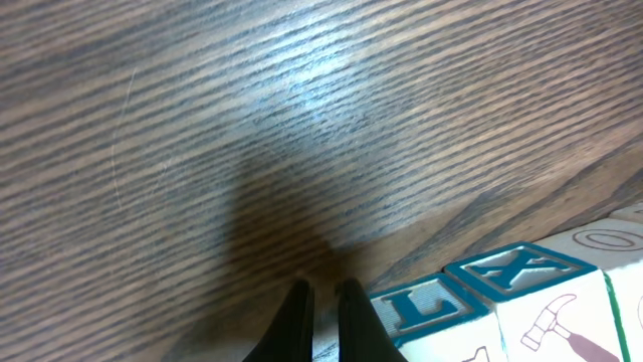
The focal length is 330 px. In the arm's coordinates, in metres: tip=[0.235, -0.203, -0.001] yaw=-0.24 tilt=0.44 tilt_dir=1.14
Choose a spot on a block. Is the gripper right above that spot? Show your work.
Block: at (541, 288)
Spot straight below the gripper: (317, 287)
Error right in the image ≈ 0.054 m
Error up in the image ≈ 0.008 m
Image right, in the arm's axes = (cos(yaw), sin(yaw)) = (cos(-0.24), sin(-0.24)) = (0.971, -0.238)
Image up, in the arm's axes = (-sin(yaw), cos(yaw)) = (0.238, 0.971)
Move = error right * image right + error up * image up = 0.054 * (0.971, -0.238) + 0.008 * (0.238, 0.971) = (0.054, -0.005) m
New position = tip + move = (0.235, -0.203) + (0.054, -0.005) = (0.289, -0.208) m
Distance to move = sqrt(0.054^2 + (-0.005)^2) = 0.054 m
Lined up (within 0.02 m)? 0.054 >= 0.02, so no
